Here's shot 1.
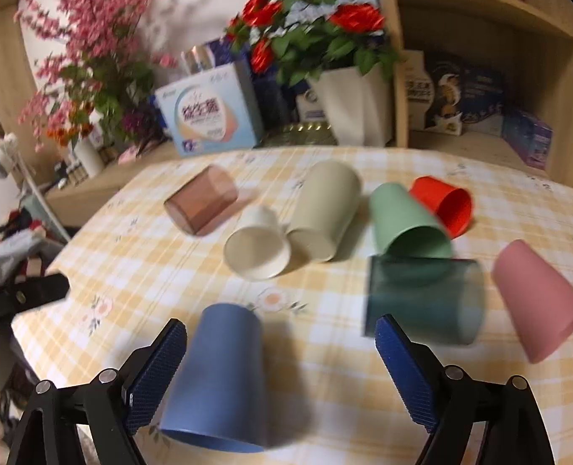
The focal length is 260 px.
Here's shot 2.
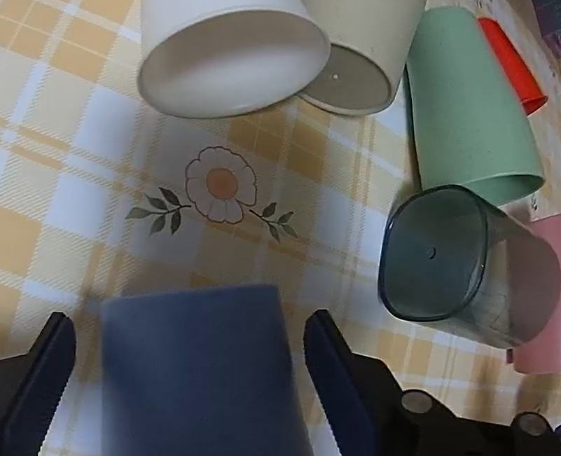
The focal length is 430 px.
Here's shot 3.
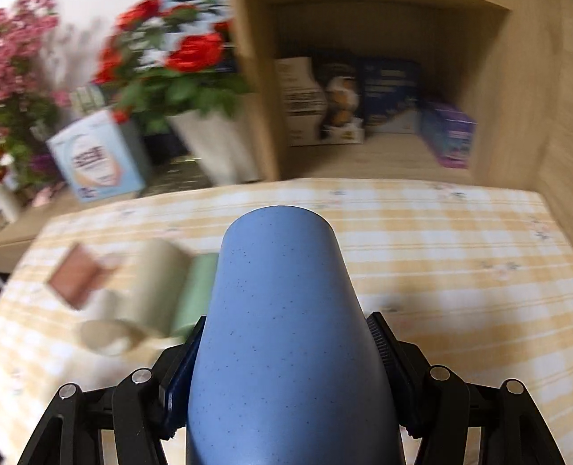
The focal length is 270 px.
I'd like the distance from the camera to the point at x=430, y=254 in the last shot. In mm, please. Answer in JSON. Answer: {"result_mm": 325}
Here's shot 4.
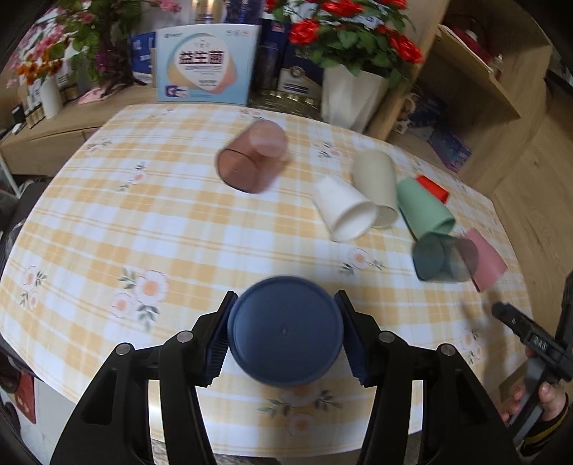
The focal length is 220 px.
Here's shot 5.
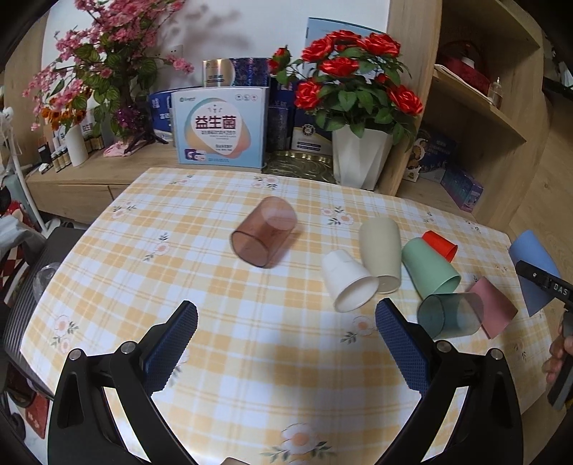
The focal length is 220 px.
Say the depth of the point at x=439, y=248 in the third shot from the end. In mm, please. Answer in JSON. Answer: {"result_mm": 330}
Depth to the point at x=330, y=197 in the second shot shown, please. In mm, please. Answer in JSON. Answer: {"result_mm": 201}
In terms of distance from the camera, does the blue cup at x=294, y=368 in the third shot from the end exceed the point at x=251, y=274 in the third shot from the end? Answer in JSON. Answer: {"result": false}
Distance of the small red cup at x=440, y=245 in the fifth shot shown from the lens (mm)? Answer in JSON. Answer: {"result_mm": 328}
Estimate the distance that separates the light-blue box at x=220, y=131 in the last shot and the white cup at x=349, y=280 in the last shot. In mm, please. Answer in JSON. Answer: {"result_mm": 531}
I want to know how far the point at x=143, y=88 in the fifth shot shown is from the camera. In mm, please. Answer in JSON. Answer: {"result_mm": 650}
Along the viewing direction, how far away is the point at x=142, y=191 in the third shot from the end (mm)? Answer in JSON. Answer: {"result_mm": 630}
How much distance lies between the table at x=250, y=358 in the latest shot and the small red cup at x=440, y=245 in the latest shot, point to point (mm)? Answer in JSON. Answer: {"result_mm": 358}
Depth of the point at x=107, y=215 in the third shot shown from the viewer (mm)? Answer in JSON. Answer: {"result_mm": 531}
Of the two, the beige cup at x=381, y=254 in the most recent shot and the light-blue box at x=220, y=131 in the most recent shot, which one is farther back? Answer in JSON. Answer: {"result": "light-blue box"}
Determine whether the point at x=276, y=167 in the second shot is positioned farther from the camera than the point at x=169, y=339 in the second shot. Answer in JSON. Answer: {"result": true}
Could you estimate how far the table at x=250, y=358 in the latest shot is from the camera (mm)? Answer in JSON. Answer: {"result_mm": 225}
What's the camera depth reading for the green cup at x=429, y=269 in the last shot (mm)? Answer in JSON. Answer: {"result_mm": 279}
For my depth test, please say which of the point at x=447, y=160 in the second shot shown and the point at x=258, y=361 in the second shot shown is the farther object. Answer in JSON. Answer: {"result": "point at x=447, y=160 in the second shot shown"}
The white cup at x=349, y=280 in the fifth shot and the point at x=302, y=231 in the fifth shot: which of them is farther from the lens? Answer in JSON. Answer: {"result": "point at x=302, y=231 in the fifth shot"}
